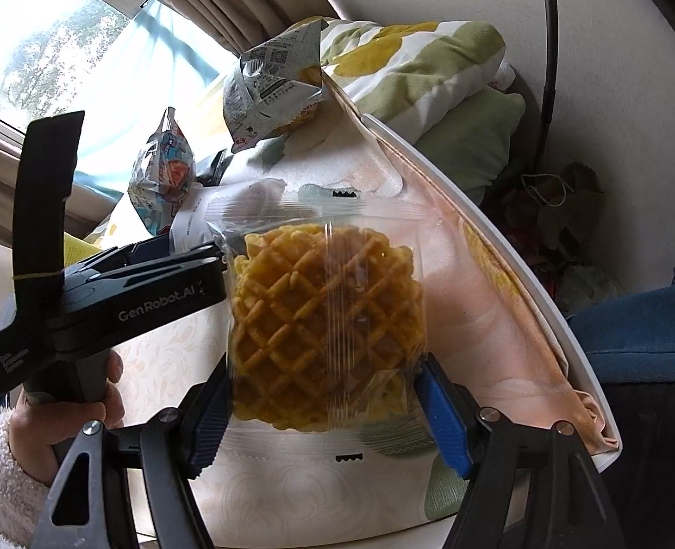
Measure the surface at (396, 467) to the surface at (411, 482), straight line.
0.011 metres.
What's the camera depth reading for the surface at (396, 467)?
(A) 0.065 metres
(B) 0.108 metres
(B) 0.108 metres
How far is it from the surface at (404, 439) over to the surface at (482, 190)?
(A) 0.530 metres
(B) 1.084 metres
(A) 0.530 metres
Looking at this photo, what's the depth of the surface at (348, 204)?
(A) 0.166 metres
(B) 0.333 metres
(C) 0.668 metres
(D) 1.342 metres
(A) 0.166 metres
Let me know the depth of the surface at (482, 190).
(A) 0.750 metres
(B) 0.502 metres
(B) 0.502 metres
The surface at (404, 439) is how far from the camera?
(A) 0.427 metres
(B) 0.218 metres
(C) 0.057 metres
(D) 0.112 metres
(D) 0.112 metres
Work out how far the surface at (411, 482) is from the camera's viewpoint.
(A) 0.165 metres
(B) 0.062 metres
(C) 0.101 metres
(C) 0.101 metres
